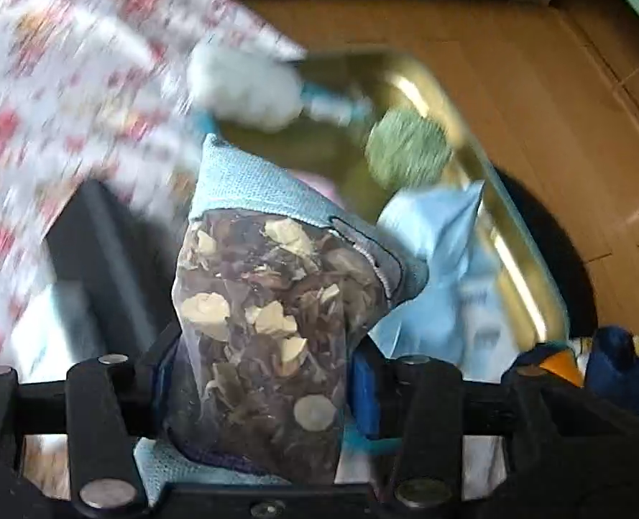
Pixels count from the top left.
From where this photo was taken, how far away is the potpourri sachet near (272, 310), in meters? Leave out the unit.
Answer:
0.12
Can you tell me whether the point at (489, 276) or the point at (335, 93) is closer to the camera?
Answer:
point at (489, 276)
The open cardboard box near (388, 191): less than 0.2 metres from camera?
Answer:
no open cardboard box visible
